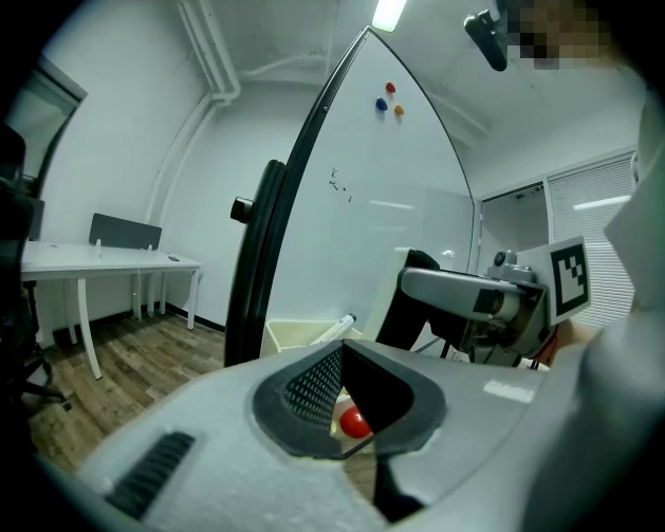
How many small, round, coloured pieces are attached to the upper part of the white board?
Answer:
Three pieces
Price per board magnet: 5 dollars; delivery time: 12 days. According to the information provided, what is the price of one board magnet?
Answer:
5 dollars
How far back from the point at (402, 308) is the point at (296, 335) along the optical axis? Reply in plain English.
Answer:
Depth difference is 51 millimeters.
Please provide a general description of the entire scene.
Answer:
The photograph shows a white-walled room with a wood-patterned floor, viewed through a wide-angle lens from a grey robotic device in the foreground. A large board with a dark frame stands in the middle, with a white desk to the left and window blinds to the right. A second mechanical device bearing a square black-and-white marker pattern is visible on the right.
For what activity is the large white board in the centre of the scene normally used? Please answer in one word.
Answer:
Writing
